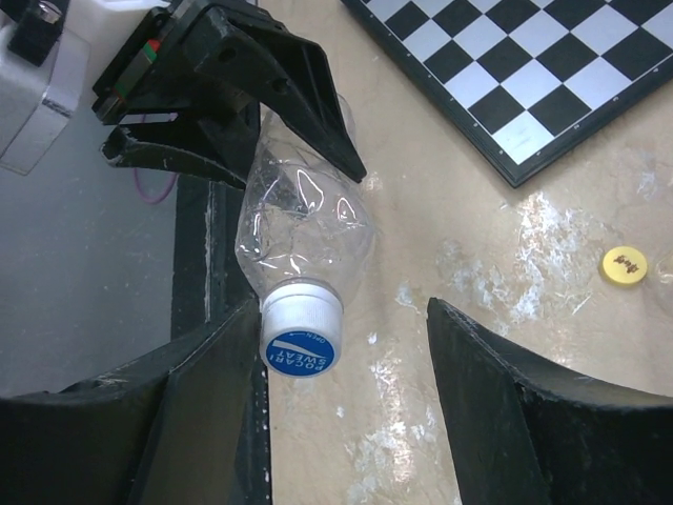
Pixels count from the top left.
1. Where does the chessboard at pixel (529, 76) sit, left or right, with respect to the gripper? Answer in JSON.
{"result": "right"}
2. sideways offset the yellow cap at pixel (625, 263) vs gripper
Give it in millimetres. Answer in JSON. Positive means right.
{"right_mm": 209}
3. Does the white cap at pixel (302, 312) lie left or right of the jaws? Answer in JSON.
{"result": "left"}
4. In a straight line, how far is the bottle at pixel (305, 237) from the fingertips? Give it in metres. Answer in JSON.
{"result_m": 0.042}
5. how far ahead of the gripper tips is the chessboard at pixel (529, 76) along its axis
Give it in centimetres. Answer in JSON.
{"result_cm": 26.6}
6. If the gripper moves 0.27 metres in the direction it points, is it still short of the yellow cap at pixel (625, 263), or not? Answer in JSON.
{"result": false}
